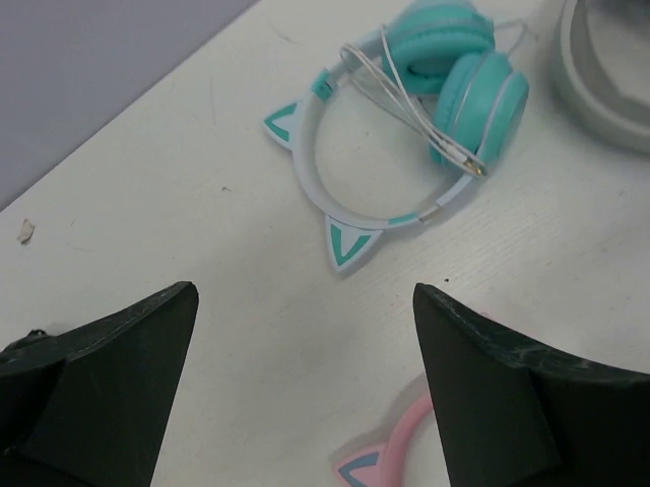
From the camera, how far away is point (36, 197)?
18.77 inches

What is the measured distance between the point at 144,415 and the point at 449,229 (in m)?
0.285

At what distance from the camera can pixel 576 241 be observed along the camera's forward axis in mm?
309

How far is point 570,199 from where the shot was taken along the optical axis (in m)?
0.316

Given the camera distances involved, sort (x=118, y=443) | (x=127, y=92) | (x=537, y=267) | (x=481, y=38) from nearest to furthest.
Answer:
(x=118, y=443), (x=481, y=38), (x=537, y=267), (x=127, y=92)

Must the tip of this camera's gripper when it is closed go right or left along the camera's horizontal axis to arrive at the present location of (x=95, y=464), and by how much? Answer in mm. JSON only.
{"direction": "left", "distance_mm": 44}

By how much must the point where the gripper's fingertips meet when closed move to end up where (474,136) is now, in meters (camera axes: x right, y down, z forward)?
(0.118, -0.096, 0.134)

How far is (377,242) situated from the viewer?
13.90 inches

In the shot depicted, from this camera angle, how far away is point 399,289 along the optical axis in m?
0.340

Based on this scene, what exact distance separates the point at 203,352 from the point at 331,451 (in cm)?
14.8

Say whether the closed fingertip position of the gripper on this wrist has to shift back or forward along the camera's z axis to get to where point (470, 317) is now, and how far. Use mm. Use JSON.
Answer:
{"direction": "back", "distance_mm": 43}

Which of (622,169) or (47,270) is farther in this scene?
(47,270)

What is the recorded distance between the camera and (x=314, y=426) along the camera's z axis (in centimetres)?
33.9

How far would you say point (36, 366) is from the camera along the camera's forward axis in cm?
7.2

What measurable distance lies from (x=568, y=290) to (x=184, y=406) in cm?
34.7

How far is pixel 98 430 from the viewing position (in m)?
0.087

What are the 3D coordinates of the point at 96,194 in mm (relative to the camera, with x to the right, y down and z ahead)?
(-251, -61, 452)

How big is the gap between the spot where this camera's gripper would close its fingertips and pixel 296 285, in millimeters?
218

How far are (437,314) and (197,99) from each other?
402 millimetres

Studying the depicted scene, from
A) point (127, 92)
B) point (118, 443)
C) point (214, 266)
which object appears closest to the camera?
point (118, 443)

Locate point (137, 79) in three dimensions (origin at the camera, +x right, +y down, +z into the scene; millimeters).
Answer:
(-202, -189, 444)

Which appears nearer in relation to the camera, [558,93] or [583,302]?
[583,302]

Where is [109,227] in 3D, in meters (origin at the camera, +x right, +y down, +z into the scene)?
(-0.230, -0.022, 0.438)

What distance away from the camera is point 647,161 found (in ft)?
1.002

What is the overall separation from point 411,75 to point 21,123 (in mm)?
399

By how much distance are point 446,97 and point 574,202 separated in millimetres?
136

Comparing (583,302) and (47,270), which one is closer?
(583,302)
